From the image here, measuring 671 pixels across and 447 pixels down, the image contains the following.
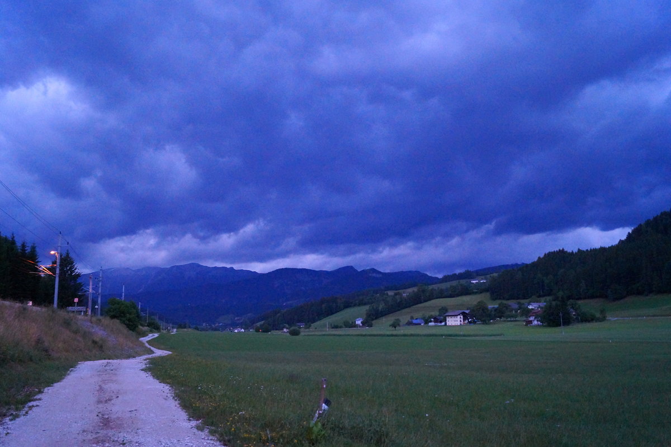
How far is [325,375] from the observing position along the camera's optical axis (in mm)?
26344

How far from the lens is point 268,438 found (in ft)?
32.0

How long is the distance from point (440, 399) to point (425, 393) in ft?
5.31

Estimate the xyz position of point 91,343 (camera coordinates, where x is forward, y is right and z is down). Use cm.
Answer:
(4009, -2060, 1012)

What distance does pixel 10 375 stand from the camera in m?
18.1

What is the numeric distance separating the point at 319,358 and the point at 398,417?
37113 millimetres

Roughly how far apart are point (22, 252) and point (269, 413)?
74.2m

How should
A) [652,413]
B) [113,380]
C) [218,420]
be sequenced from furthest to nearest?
[113,380] > [652,413] > [218,420]

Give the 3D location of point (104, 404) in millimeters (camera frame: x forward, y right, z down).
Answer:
(13281, -6463, 5077)

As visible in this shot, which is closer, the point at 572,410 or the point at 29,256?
the point at 572,410

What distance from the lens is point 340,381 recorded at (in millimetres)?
23625

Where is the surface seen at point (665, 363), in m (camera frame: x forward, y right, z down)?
(32.53, 22.62, 9.59)

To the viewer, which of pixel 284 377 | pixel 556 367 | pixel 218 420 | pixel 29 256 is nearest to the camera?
pixel 218 420

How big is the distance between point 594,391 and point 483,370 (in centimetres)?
1192

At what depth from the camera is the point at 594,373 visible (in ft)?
93.0

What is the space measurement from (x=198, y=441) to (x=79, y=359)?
27200 mm

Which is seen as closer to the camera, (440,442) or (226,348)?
(440,442)

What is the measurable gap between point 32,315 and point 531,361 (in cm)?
3867

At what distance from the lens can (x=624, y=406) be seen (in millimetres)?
17422

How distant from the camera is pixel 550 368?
32625 millimetres

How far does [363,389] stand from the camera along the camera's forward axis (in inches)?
811

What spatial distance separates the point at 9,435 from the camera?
31.6 feet

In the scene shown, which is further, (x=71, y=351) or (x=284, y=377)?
(x=71, y=351)
